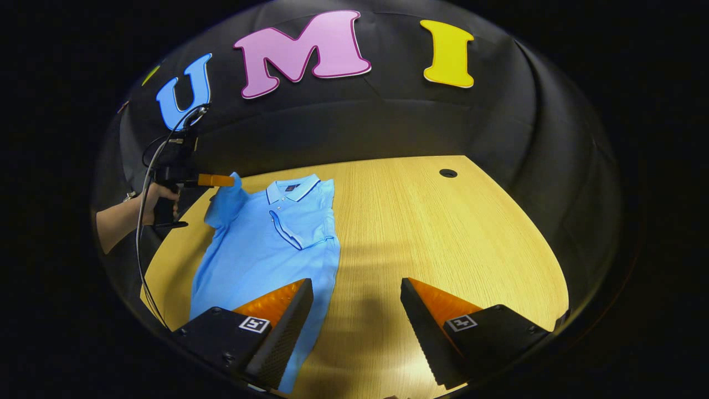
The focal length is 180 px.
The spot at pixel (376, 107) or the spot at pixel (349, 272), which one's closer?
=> the spot at pixel (349, 272)
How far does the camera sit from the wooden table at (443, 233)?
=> 29.3 centimeters
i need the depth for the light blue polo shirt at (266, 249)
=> 31.4 centimeters
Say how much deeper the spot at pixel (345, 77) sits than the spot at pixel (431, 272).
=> 10.6 centimeters
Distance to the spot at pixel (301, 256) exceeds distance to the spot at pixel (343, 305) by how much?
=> 7.9 centimeters
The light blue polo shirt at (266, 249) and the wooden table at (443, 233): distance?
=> 34.3 centimeters
